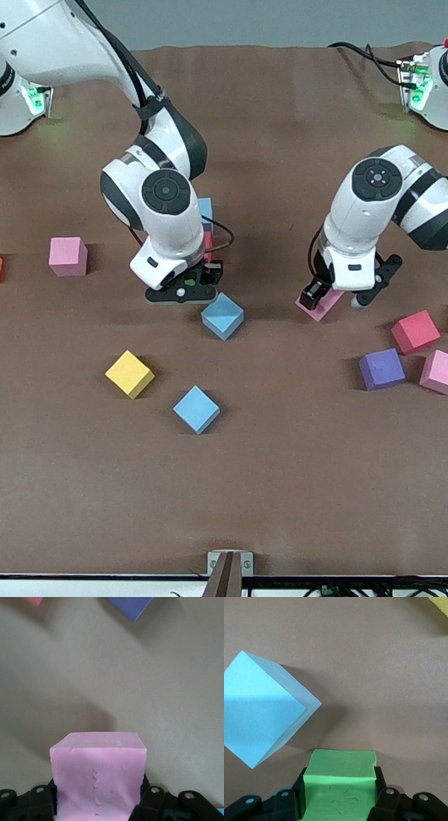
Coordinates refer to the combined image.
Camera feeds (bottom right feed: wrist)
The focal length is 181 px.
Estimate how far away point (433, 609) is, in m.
0.173
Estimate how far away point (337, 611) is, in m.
0.175
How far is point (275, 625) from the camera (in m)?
0.177
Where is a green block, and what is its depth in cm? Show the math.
Position in the image: (341, 783)
Edges: (304, 784), (376, 784)
Size in the image = 376 - 304 = 72 px
Actual size ≈ 5.3 cm
Distance from the camera = focal length · actual size / size in the image = 181 · 5.3 / 72 = 13.3 cm
